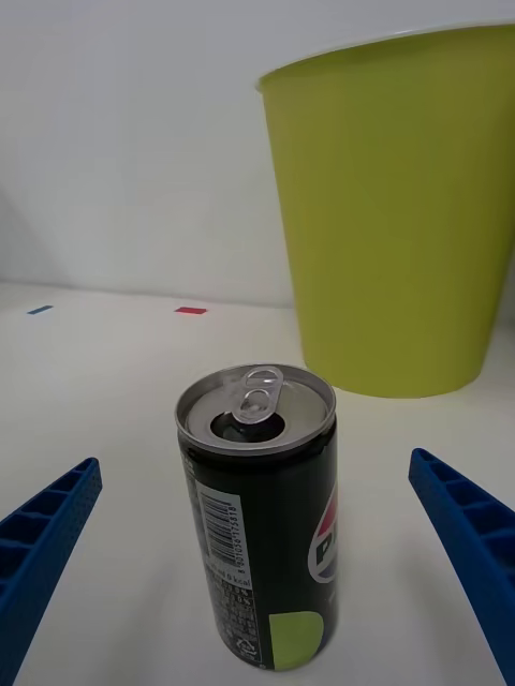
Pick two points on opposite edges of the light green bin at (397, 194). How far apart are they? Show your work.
Real size ≈ 23.4 cm
Edges: (384, 41), (442, 392)
Size in the image = sqrt((442 - 384)^2 + (392 - 41)^2) = 356 px
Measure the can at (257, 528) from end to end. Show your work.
Real size ≈ 11.1 cm
Edges: (255, 365), (260, 665)
Size in the image = sqrt((260 - 255)^2 + (665 - 365)^2) = 300 px
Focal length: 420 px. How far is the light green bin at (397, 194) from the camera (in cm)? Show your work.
Distance from the camera = focal length * real size / size in the image = 420 * 23.4 / 356 = 27.6 cm
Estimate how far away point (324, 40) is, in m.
0.39
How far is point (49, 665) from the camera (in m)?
0.17
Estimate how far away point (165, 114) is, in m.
0.49
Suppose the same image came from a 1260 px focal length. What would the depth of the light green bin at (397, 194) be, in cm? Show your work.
Distance from the camera = focal length * real size / size in the image = 1260 * 23.4 / 356 = 82.8 cm
